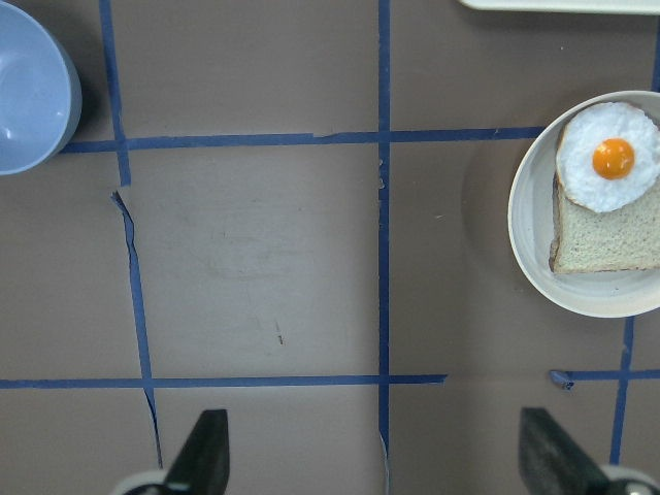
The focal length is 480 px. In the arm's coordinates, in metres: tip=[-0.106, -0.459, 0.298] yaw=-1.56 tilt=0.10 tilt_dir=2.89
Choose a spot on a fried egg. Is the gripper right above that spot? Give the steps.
Fried egg: pixel (608, 154)
Spot straight below the gripper: (353, 246)
Offset right in the picture ≈ 0.216 m
Offset up in the picture ≈ 0.086 m
Picture right, in the arm's axes = (cos(yaw), sin(yaw)) = (cos(-1.56), sin(-1.56)) = (0.011, -1.000)
Picture up, in the arm's axes = (-sin(yaw), cos(yaw)) = (1.000, 0.011)
Move = offset right × picture right + offset up × picture up = 0.216 × (0.011, -1.000) + 0.086 × (1.000, 0.011) = (0.088, -0.215) m
Target = tip + move = (-0.106, -0.459) + (0.088, -0.215) = (-0.018, -0.674) m
Distance to move = √(0.088² + (-0.215)²) = 0.232 m
Lined up (within 0.02 m)? 0.232 ≥ 0.02, so no
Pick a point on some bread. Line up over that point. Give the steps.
Bread: pixel (620, 239)
Spot straight below the gripper: (353, 246)
Offset right in the picture ≈ 0.242 m
Offset up in the picture ≈ 0.008 m
Picture right, in the arm's axes = (cos(yaw), sin(yaw)) = (cos(-1.56), sin(-1.56)) = (0.011, -1.000)
Picture up, in the arm's axes = (-sin(yaw), cos(yaw)) = (1.000, 0.011)
Move = offset right × picture right + offset up × picture up = 0.242 × (0.011, -1.000) + 0.008 × (1.000, 0.011) = (0.011, -0.242) m
Target = tip + move = (-0.106, -0.459) + (0.011, -0.242) = (-0.095, -0.701) m
Distance to move = √(0.011² + (-0.242)²) = 0.242 m
Lined up to begin with (within 0.02 m)? 0.242 ≥ 0.02, so no
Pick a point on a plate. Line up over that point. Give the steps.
Plate: pixel (608, 294)
Spot straight below the gripper: (353, 246)
Offset right in the picture ≈ 0.244 m
Offset up in the picture ≈ -0.047 m
Picture right, in the arm's axes = (cos(yaw), sin(yaw)) = (cos(-1.56), sin(-1.56)) = (0.011, -1.000)
Picture up, in the arm's axes = (-sin(yaw), cos(yaw)) = (1.000, 0.011)
Move = offset right × picture right + offset up × picture up = 0.244 × (0.011, -1.000) + (-0.047) × (1.000, 0.011) = (-0.044, -0.245) m
Target = tip + move = (-0.106, -0.459) + (-0.044, -0.245) = (-0.150, -0.704) m
Distance to move = √((-0.044)² + (-0.245)²) = 0.249 m
Lined up to begin with (within 0.02 m)? 0.249 ≥ 0.02, so no
